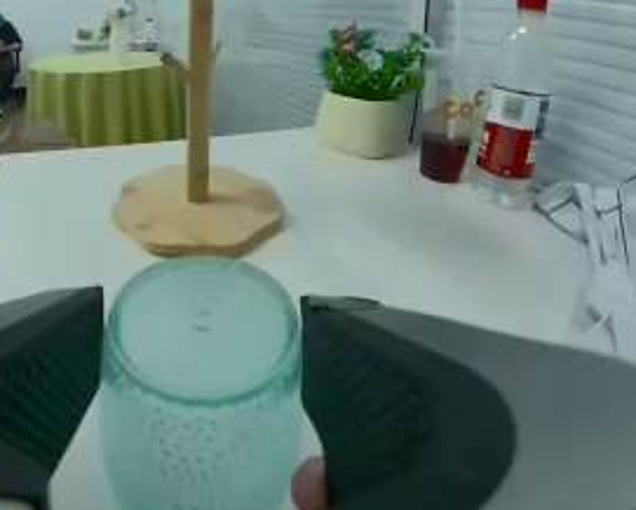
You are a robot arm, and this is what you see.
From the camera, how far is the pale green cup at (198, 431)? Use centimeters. Its depth is about 8.9 cm.
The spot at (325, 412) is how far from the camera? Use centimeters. The spot at (325, 412) sits about 10.1 cm away.
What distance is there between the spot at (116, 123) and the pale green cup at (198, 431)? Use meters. ~1.546 m
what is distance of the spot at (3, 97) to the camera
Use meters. It's roughly 2.361 m from the lens.
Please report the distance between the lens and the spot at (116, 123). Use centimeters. Its depth is about 126.8 cm.
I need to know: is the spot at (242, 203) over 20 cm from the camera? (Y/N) Y.
